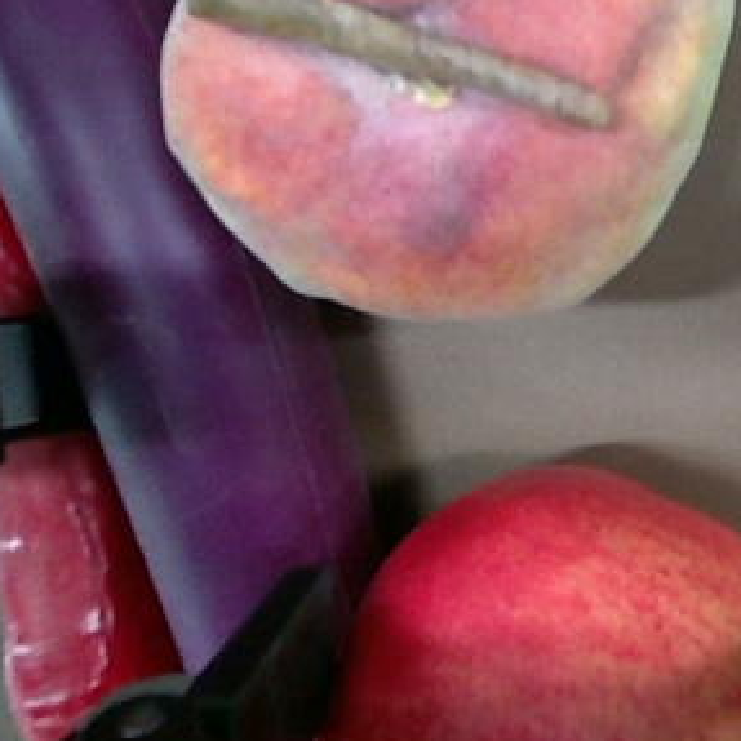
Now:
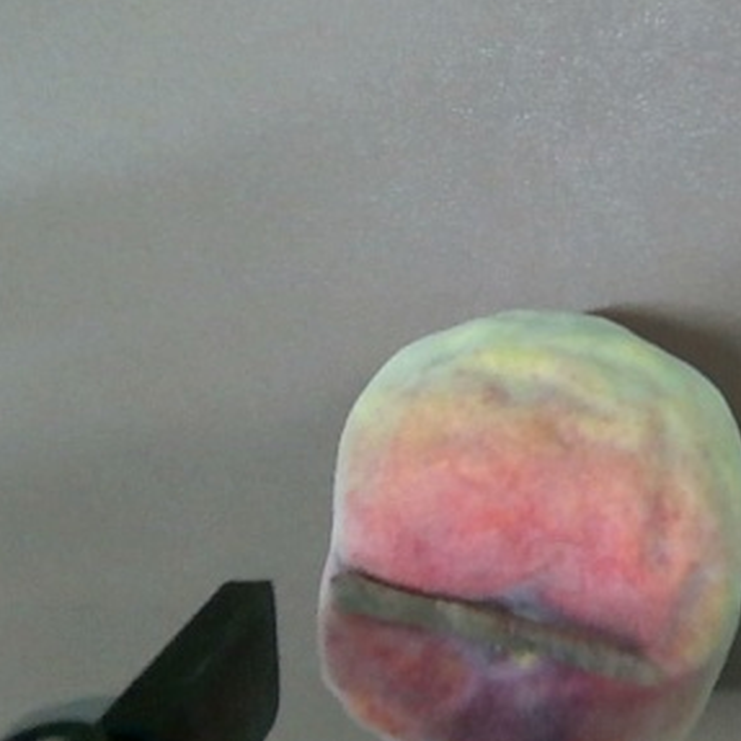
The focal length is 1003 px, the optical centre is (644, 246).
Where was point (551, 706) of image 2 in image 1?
[464, 161]
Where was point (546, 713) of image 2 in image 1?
[457, 172]
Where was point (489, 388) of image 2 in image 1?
out of view
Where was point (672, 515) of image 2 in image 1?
out of view
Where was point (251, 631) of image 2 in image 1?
on the gripper
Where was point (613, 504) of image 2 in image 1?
out of view
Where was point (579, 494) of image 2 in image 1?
out of view
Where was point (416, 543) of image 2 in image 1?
out of view
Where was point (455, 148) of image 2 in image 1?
out of view
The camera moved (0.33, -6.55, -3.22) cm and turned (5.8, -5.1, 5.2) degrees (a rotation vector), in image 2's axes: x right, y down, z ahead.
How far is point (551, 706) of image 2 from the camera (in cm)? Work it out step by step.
In image 1: (464, 161)
Lens distortion: small
With the camera's turn undone = (464, 161) rotated by (-5.8, 5.1, -5.2) degrees = (553, 275)
Disparity in y = 275 - 706 = -431 px
Pixels from centre = 275 - 246 = 29 px
Depth = (focal length * move down - pixels from centre * move ahead) / disparity = (1003 * (-6.55) - 29 * (-3.22)) / (-431) = (-6569.65 - (-93.38)) / (-431) = -6476.27 / (-431) = 15.0 cm
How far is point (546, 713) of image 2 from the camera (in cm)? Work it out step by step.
In image 1: (457, 172)
Lens distortion: small
With the camera's turn undone = (457, 172) rotated by (-5.8, 5.1, -5.2) degrees = (547, 287)
Disparity in y = 287 - 713 = -426 px
Pixels from centre = 287 - 246 = 41 px
Depth = (focal length * move down - pixels from centre * move ahead) / disparity = (1003 * (-6.55) - 41 * (-3.22)) / (-426) = (-6569.65 - (-132.02)) / (-426) = -6437.63 / (-426) = 15.1 cm
